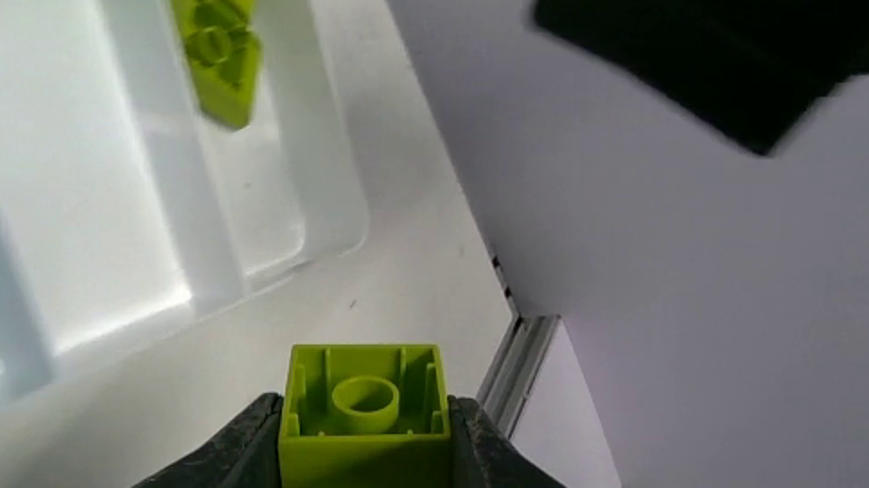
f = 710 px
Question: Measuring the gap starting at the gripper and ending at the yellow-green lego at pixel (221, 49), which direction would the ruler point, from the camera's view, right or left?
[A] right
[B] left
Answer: [B]

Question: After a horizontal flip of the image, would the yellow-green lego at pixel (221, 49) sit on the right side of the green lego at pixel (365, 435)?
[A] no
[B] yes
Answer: [B]

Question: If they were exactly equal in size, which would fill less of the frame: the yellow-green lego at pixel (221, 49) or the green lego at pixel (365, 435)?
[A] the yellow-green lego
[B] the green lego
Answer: [A]

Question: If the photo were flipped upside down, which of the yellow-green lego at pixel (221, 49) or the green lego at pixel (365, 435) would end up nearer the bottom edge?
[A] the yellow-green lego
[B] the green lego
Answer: [A]

